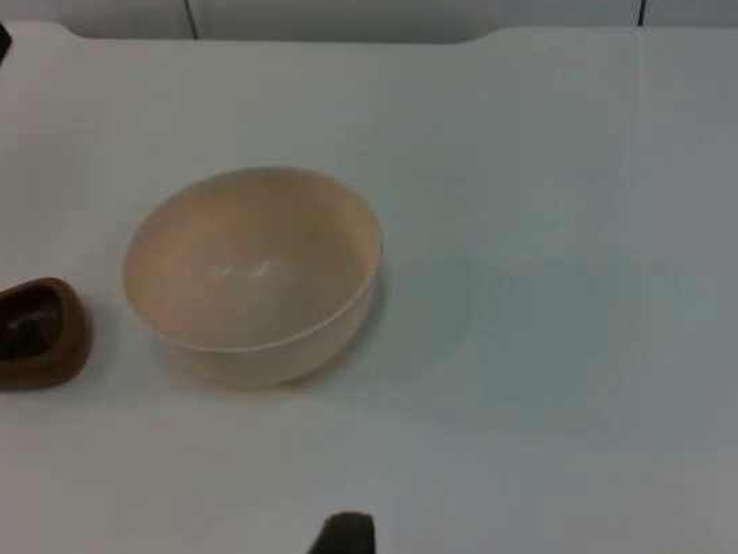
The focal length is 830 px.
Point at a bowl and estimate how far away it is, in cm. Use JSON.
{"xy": [254, 272], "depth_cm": 54.3}
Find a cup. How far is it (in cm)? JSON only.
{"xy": [28, 334], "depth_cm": 51.4}
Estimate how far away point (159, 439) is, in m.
0.47
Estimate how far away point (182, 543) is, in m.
0.43
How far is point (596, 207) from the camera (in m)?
0.57
